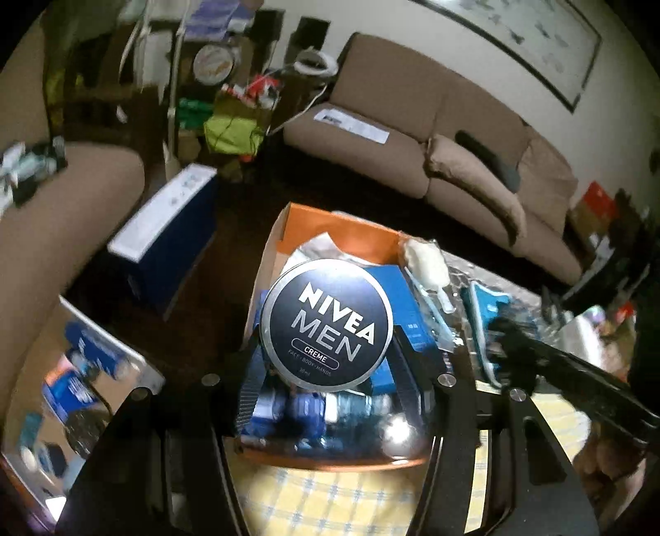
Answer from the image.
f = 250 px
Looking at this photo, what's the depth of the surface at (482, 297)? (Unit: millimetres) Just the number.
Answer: 441
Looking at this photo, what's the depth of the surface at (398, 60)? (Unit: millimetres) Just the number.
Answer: 1036
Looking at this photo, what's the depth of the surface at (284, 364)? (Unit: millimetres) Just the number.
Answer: 96
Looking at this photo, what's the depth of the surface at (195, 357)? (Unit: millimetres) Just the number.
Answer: 599
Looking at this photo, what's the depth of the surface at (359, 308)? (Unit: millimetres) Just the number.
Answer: 105
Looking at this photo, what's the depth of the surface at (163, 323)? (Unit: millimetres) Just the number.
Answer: 621
